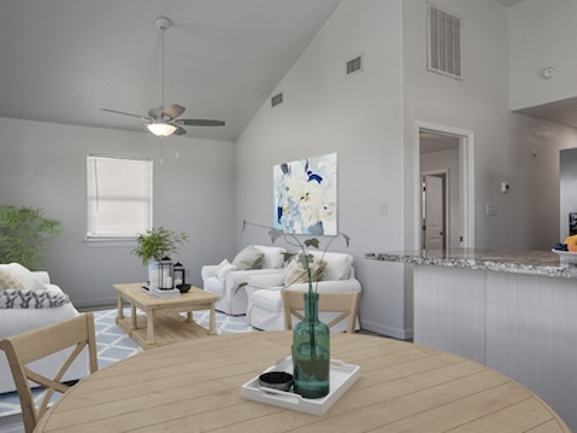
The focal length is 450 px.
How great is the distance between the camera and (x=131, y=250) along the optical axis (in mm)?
6569

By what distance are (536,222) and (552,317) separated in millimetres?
4110

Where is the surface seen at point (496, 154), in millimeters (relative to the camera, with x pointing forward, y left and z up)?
(5130, -2325, 690)

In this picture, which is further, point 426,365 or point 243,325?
point 243,325

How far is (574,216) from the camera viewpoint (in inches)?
169

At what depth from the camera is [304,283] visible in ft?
14.7

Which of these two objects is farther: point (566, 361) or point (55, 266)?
point (55, 266)

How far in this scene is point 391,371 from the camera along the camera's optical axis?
129 centimetres

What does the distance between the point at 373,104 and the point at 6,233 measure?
4.72 metres

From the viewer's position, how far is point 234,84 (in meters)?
6.15

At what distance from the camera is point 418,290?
2.45m

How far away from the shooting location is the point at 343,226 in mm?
5111

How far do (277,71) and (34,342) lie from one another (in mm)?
5343

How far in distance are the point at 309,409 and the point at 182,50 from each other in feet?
16.9

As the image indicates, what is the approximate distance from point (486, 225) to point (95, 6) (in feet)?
15.5

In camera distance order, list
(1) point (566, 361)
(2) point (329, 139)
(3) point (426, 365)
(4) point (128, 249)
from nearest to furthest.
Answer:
1. (3) point (426, 365)
2. (1) point (566, 361)
3. (2) point (329, 139)
4. (4) point (128, 249)

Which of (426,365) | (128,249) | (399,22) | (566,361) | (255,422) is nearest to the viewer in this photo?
(255,422)

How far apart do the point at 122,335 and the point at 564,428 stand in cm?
403

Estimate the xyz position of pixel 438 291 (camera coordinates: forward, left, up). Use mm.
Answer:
(2355, -779, -393)

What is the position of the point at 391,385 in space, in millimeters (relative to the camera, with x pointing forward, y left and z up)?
(1174, -270, -442)

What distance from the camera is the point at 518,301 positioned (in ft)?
6.69

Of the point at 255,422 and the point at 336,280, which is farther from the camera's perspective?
the point at 336,280

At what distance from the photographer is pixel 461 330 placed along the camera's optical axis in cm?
226
